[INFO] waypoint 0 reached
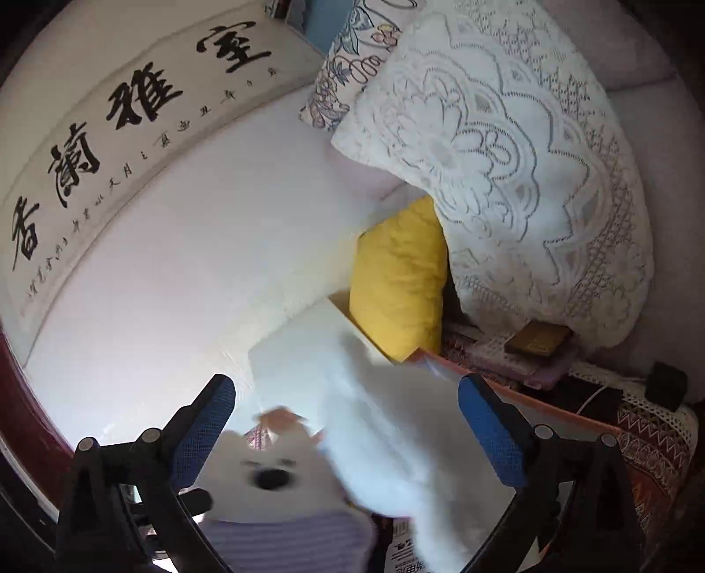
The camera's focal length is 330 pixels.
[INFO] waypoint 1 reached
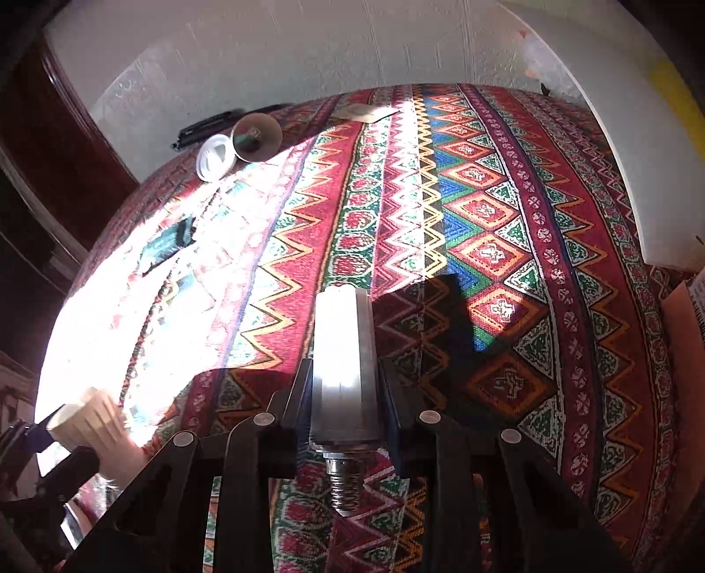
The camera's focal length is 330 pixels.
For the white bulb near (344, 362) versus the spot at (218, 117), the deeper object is the spot at (218, 117).
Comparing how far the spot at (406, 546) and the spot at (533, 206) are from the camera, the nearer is the spot at (406, 546).
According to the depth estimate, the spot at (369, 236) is 7.2 inches from the camera.
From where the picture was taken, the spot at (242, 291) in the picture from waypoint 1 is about 7.3 inches away.
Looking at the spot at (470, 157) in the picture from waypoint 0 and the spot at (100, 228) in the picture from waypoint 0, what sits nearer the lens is the spot at (470, 157) in the picture from waypoint 0.
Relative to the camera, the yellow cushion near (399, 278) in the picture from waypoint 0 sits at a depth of 24.3 inches.
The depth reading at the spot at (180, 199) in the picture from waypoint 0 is 29.0 inches.
